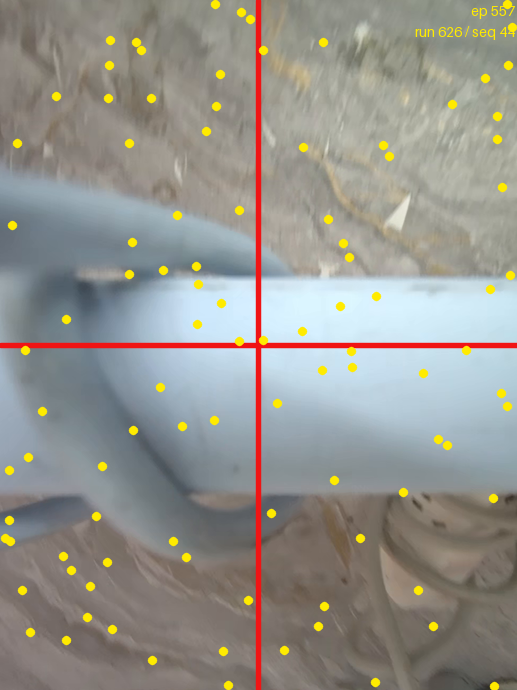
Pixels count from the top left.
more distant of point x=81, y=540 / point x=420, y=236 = point x=81, y=540
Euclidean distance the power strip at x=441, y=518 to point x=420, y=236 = 0.153 m
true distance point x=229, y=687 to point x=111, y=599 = 0.110 m
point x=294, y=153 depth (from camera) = 0.220 m
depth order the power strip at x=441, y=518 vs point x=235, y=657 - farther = point x=235, y=657
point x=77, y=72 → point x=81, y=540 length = 0.309 m
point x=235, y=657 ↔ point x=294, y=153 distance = 0.349 m
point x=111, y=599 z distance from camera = 0.261 m
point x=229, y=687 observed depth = 0.246 m
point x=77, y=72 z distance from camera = 0.243 m
